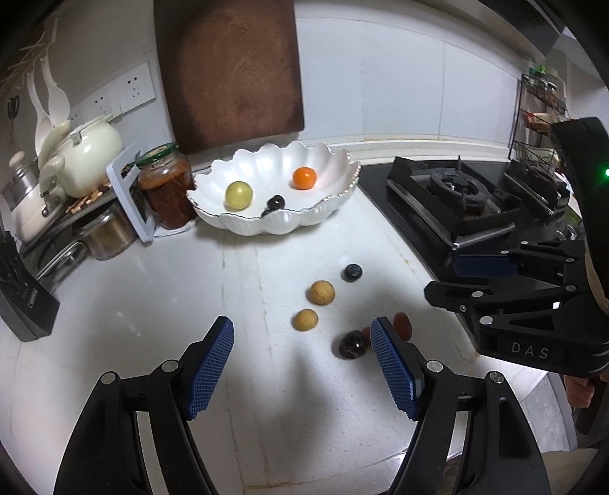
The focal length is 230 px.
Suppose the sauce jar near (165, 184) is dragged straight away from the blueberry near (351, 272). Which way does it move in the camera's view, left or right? left
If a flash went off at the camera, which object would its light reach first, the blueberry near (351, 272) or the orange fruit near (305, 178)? the blueberry
